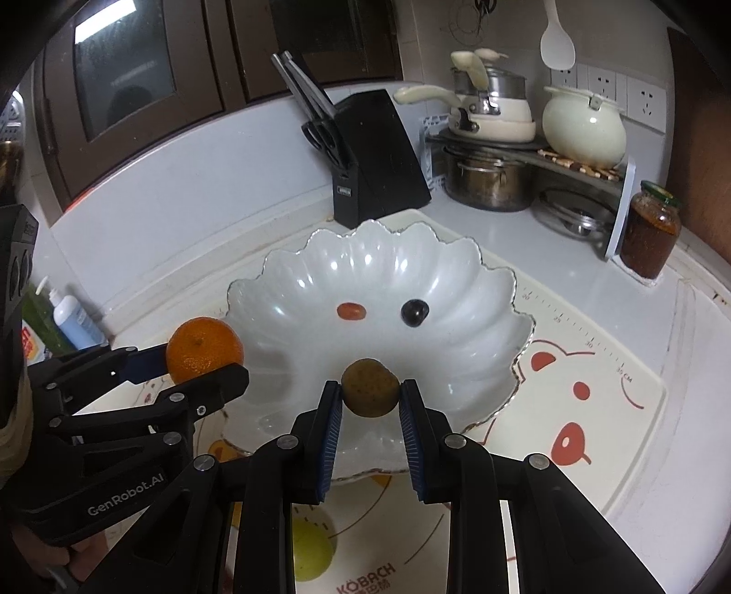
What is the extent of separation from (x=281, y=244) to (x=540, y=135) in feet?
1.78

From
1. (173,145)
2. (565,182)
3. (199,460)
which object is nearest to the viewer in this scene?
(199,460)

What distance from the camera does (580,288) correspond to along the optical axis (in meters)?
0.30

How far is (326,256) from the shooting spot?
32.7 cm

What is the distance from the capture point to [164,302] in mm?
409

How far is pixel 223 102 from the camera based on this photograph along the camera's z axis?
1.127 feet

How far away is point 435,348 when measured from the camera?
0.858 ft

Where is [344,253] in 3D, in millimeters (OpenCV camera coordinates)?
(-30, -72, 329)

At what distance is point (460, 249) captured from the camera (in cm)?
27.8

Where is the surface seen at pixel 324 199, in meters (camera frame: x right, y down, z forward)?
(-0.085, -0.215, 0.493)

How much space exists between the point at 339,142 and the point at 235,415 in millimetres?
370

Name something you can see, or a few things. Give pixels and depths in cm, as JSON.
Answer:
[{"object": "small brown fruit", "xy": [370, 387], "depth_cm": 11.2}]

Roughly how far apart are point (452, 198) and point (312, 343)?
0.42m

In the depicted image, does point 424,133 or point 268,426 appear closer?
point 268,426

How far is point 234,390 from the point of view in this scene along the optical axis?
0.430 feet

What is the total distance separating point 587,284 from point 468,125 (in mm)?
329

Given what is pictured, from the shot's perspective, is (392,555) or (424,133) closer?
(392,555)

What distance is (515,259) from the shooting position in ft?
1.19
